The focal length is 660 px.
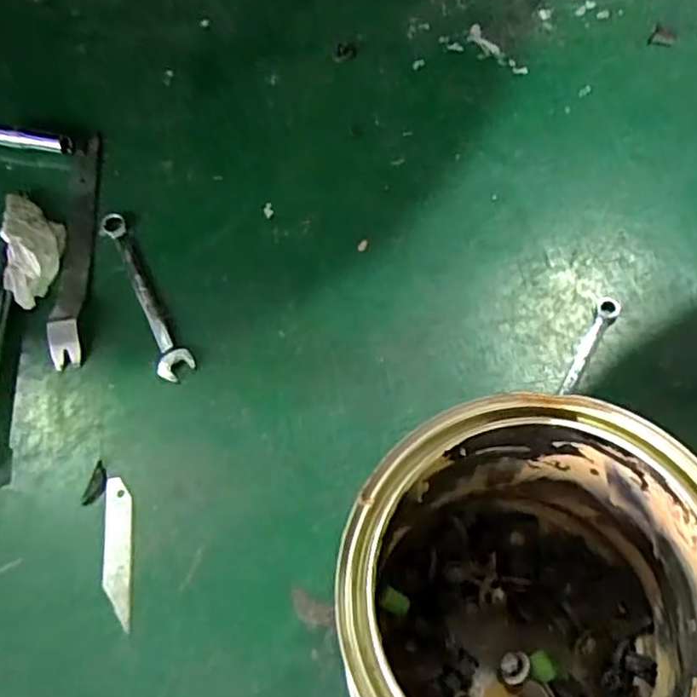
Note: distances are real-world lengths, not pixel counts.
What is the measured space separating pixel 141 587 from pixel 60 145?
1.246 feet

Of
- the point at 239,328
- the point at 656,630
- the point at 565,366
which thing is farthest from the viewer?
the point at 239,328

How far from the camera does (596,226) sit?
501 mm

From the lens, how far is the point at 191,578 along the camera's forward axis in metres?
0.41

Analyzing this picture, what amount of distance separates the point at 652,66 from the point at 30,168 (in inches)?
21.74

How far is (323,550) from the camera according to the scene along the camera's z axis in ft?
1.32

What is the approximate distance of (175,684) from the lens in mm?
382

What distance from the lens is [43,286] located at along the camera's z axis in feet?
1.70

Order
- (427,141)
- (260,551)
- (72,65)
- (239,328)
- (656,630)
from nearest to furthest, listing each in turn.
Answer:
(656,630), (260,551), (239,328), (427,141), (72,65)

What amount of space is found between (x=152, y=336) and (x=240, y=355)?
6.6 centimetres

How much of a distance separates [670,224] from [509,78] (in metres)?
0.20

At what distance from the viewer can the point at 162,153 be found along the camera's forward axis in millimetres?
570

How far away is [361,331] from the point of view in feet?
1.57

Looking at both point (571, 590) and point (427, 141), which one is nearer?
point (571, 590)

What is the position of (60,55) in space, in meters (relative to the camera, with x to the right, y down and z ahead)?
(-0.259, -0.264, 0.609)

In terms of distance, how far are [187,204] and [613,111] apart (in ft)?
1.20

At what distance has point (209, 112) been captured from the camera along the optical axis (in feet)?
1.90

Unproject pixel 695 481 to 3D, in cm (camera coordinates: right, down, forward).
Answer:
(14.0, 5.4, 25.8)

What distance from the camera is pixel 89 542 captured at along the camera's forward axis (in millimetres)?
429

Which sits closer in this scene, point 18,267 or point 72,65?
point 18,267

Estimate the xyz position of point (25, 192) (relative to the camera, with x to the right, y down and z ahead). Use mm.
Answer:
(-267, -130, 561)

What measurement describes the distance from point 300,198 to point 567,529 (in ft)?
1.06
